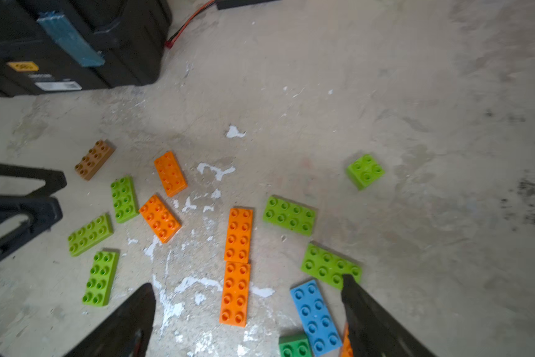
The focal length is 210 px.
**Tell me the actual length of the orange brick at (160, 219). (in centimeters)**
6.5

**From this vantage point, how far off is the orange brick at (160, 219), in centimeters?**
30.0

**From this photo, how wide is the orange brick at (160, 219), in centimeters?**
3.3

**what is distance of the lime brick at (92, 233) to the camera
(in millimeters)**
310

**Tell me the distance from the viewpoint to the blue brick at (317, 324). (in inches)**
9.1

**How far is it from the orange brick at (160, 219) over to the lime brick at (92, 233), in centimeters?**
10.8

